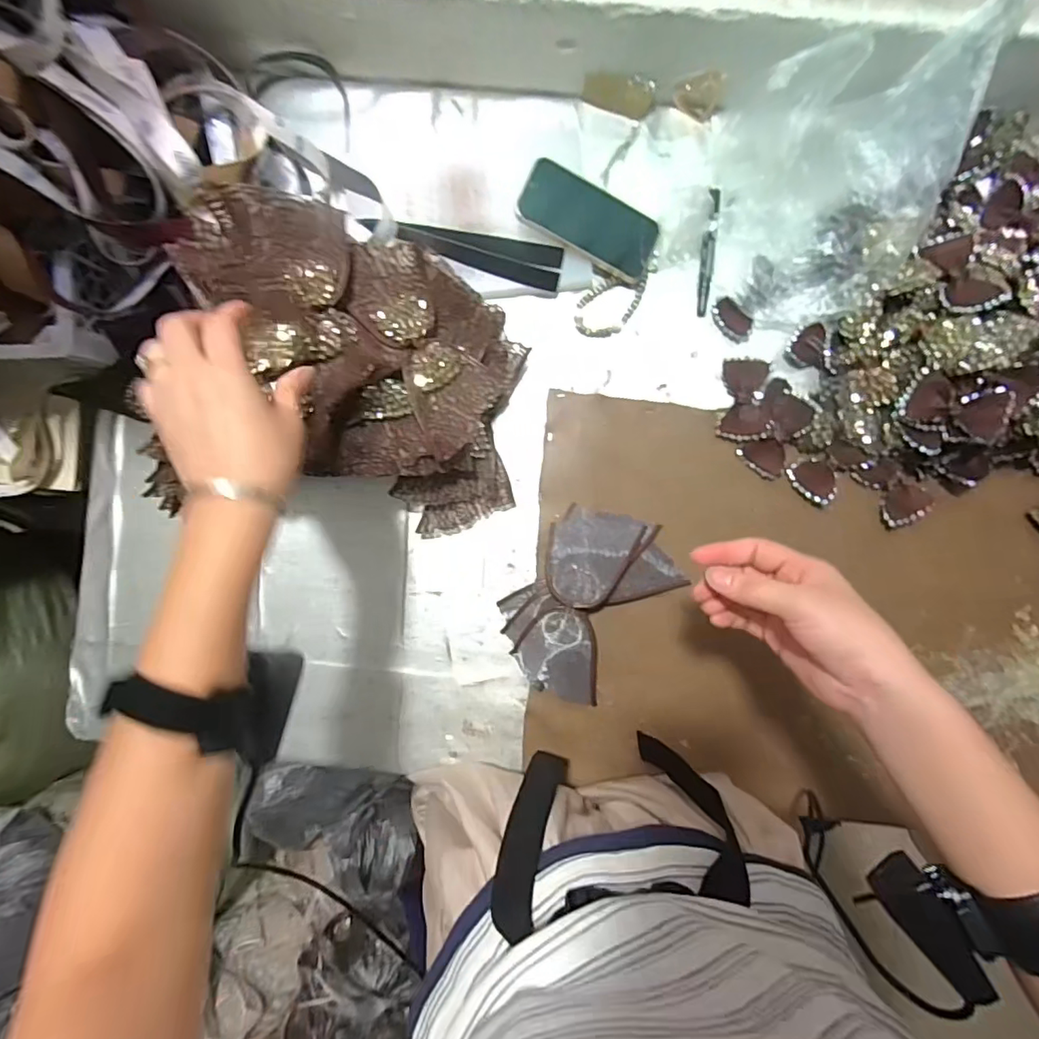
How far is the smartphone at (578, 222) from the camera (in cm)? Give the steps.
Edges: (524, 184), (650, 260)
Physical span across the view: about 15.9 cm
Span in the image = sqrt((650 - 524)^2 + (260 - 184)^2) = 147 px
Focal length: about 540 px
Distance from the camera = focal length * physical span / span in the image = 540 * 15.9 / 147 = 58.4 cm
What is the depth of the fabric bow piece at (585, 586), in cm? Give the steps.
Edges: (659, 525), (532, 688)
Physical span across the view: about 23.0 cm
Span in the image = sqrt((659 - 532)^2 + (688 - 525)^2) = 207 px
Distance from the camera = focal length * physical span / span in the image = 540 * 23.0 / 207 = 60.0 cm
